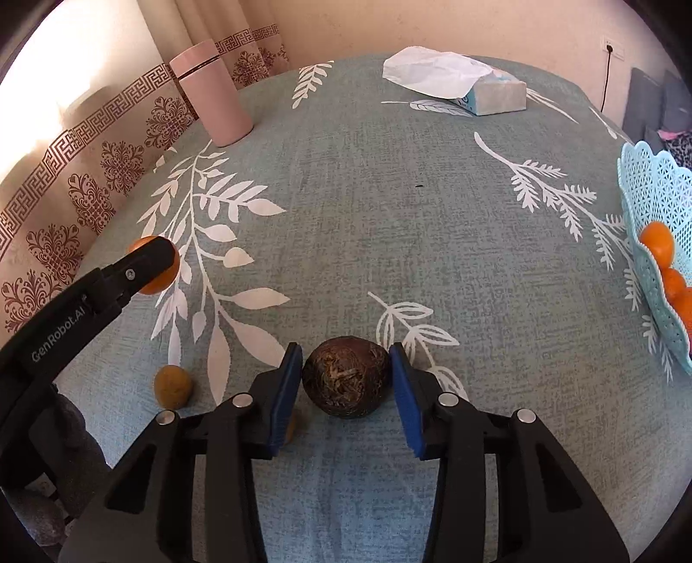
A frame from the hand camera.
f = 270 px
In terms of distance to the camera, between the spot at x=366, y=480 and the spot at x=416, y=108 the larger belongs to the spot at x=416, y=108.
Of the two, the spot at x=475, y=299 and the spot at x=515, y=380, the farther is the spot at x=475, y=299.
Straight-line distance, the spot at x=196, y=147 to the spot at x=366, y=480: 45.9 cm.
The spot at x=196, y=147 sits 33.7 cm from the camera.
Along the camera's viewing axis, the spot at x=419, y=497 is 8.6 cm out.
